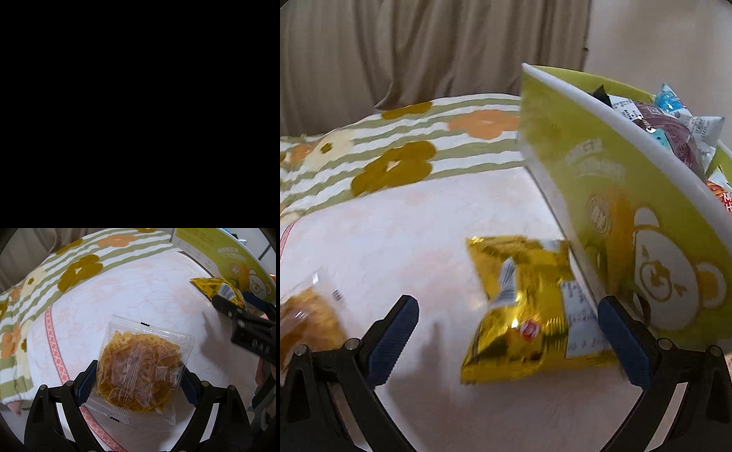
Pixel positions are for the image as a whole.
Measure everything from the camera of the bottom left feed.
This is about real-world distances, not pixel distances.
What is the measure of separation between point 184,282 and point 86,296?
173 mm

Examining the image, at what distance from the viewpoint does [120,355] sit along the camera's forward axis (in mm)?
90

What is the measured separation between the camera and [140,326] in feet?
0.40

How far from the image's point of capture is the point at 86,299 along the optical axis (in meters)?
0.15

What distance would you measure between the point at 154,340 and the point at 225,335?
13.7 centimetres

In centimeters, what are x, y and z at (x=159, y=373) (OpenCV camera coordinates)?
(1.8, 3.4, 8.5)

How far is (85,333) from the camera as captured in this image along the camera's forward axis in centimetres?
12.9

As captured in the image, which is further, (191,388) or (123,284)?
(123,284)

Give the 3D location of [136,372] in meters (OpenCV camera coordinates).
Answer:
(-0.002, 0.032, 0.084)

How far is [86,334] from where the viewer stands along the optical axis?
129mm

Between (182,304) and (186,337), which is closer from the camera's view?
(186,337)

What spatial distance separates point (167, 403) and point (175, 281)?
184 mm

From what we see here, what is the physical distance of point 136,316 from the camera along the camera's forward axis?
139 millimetres

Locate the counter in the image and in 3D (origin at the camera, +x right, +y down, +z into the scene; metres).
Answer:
(120,297), at (-0.025, -0.053, 0.149)

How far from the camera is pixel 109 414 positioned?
0.09 m

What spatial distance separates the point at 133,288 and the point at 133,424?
0.19 meters

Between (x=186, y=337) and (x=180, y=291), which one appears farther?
(x=180, y=291)

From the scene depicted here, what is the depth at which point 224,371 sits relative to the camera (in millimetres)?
115
